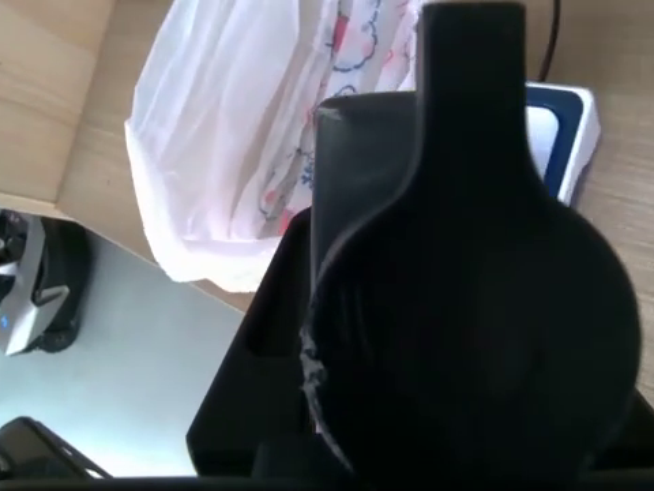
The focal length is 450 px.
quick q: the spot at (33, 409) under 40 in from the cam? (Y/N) N.
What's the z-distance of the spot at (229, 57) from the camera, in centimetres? 40.6 cm.
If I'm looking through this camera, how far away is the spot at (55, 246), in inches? 70.5 in.
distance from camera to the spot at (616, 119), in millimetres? 303 mm.
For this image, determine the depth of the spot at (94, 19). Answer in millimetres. 657 mm.
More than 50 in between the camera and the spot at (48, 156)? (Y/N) N.
